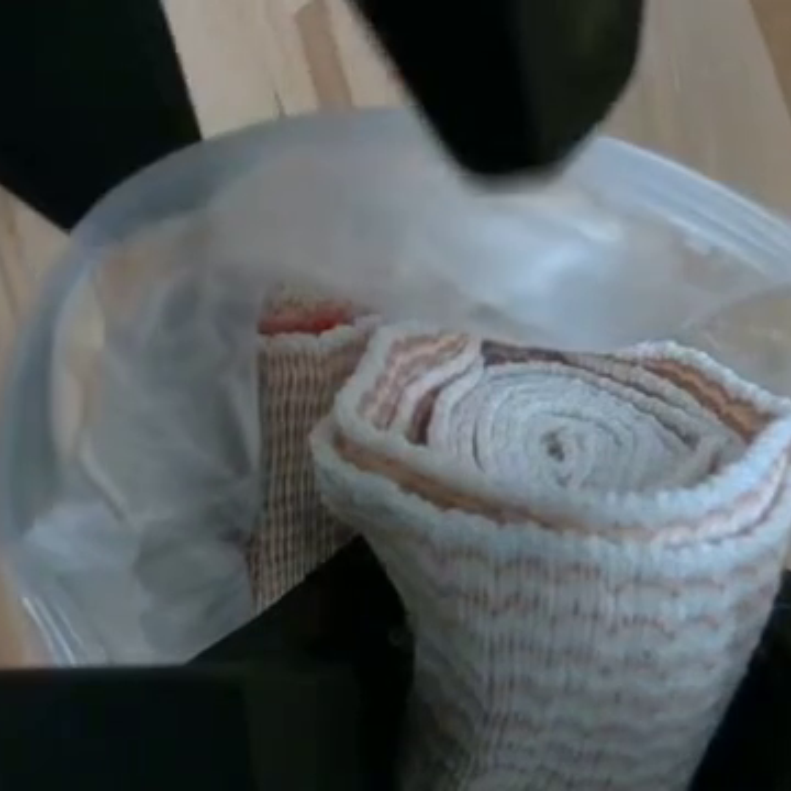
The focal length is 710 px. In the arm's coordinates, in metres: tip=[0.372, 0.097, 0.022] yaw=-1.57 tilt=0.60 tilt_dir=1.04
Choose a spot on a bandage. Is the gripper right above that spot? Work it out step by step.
Bandage: pixel (567, 548)
Going straight down, the gripper lands at: (601, 487)
Gap right in the image: about 0.024 m (as if seen from straight overhead; perspective puts the point's pixel left of the landing spot)
Gap up in the image: about 0.010 m (as if seen from straight overhead; perspective puts the point's pixel below the landing spot)
Image right, in the arm's axes = (cos(yaw), sin(yaw)) = (cos(-1.57), sin(-1.57)) = (0.001, -1.000)
Image up, in the arm's axes = (-sin(yaw), cos(yaw)) = (1.000, 0.001)
Move = gap right * image right + gap up * image up = 0.024 * (0.001, -1.000) + 0.010 * (1.000, 0.001) = (0.010, -0.024) m
New position = tip + move = (0.372, 0.097) + (0.010, -0.024) = (0.382, 0.073) m
Distance to move = sqrt(0.010^2 + (-0.024)^2) = 0.026 m
Lined up (within 0.02 m)? 0.026 >= 0.02, so no
